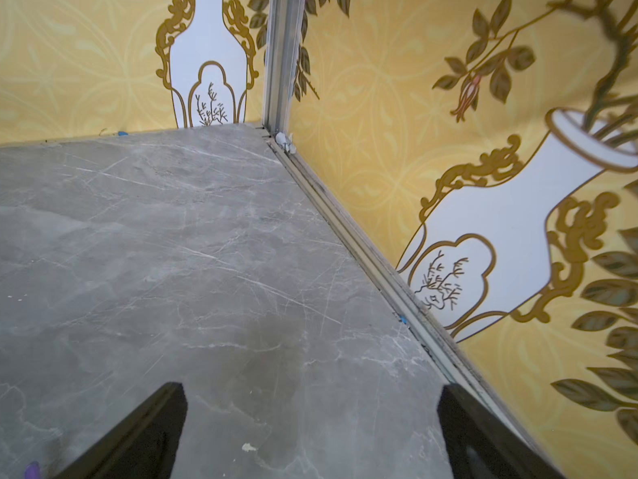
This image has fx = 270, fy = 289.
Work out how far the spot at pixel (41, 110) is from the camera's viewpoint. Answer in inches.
14.2 in
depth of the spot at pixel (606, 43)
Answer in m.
0.190 m
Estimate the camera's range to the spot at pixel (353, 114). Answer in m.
0.395 m
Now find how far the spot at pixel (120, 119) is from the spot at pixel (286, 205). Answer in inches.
11.9 in
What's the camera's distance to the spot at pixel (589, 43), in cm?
19.6 cm
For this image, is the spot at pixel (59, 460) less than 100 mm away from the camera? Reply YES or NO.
NO
